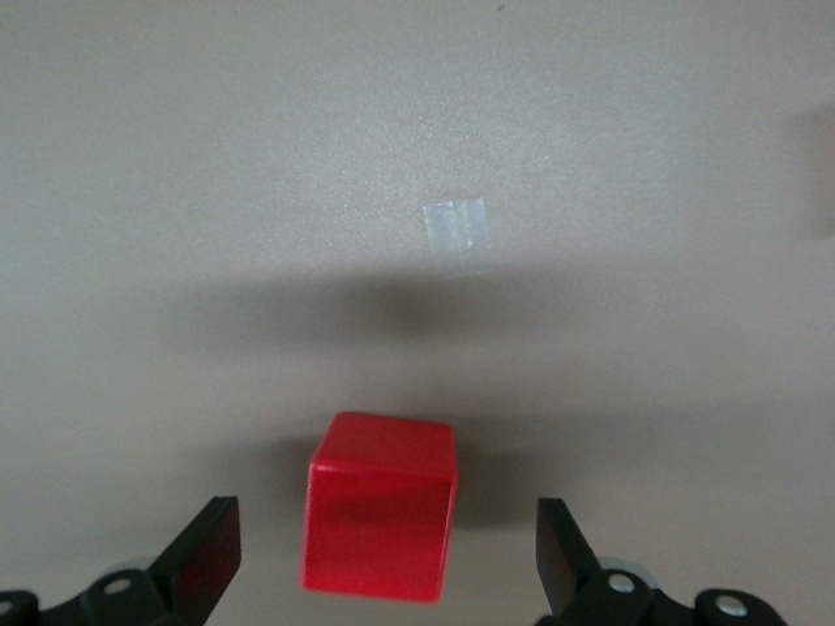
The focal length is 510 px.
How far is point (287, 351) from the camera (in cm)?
20.8
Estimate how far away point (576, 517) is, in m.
0.22
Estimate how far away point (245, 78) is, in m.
0.19
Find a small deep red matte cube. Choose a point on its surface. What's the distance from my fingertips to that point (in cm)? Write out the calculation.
Where the fingertips would meet: pixel (389, 509), depth ≈ 16.4 cm
Small deep red matte cube: pixel (384, 475), depth ≈ 16.7 cm
Forward = object depth - fingertip depth = 16.7 - 16.4 = 0.3 cm
Right of the fingertips ≈ -0.2 cm
Down from the fingertips ≈ -1.0 cm
Distance = √(forward² + right² + down²) = √(0.3² + (-0.2)² + (-1.0)²) = 1.1 cm
